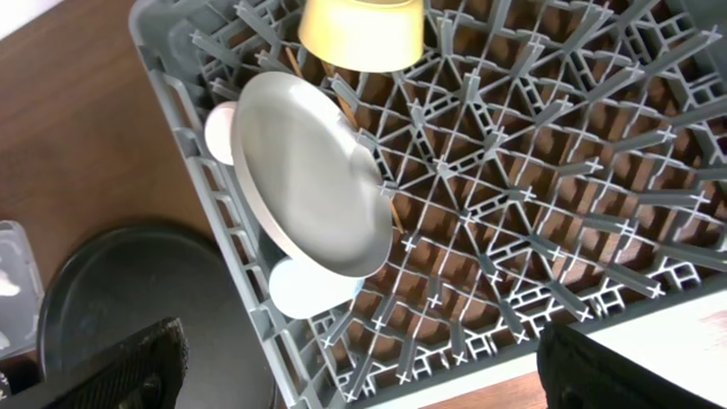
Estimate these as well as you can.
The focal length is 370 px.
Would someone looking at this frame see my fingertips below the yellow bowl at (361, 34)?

yes

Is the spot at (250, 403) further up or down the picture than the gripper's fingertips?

down

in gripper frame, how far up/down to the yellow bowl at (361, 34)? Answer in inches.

up: 2.8

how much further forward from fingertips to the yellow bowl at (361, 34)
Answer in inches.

10.1

